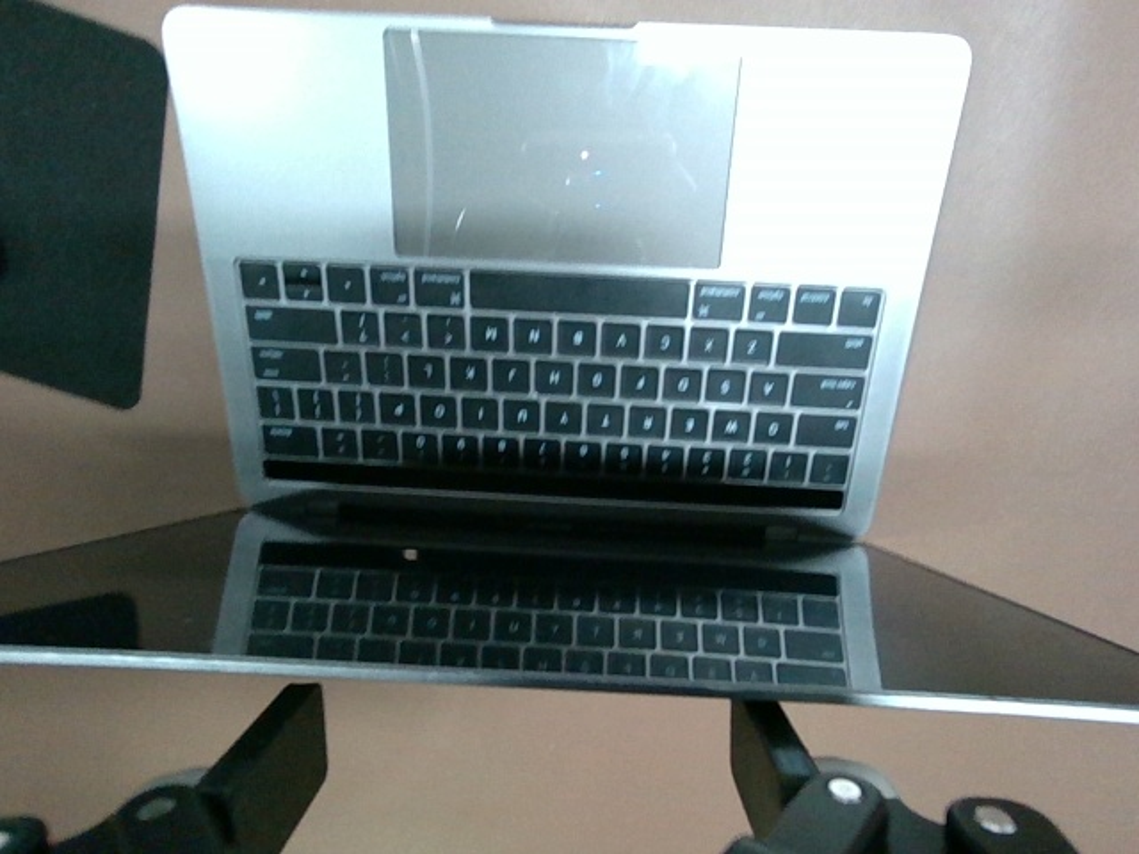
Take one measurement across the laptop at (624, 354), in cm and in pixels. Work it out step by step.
True span ≈ 30.3 cm
Edge pixels: (218, 340), (903, 365)
Span in pixels = √((903 - 218)² + (365 - 340)²) = 685 px
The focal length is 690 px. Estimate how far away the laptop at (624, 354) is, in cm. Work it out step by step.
Distance = focal length × true span / span in pixels = 690 × 30.3 / 685 = 30.5 cm
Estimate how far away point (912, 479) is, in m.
0.32
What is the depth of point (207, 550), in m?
0.25
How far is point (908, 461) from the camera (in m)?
0.32
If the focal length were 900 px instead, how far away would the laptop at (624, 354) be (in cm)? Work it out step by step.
Distance = focal length × true span / span in pixels = 900 × 30.3 / 685 = 39.8 cm
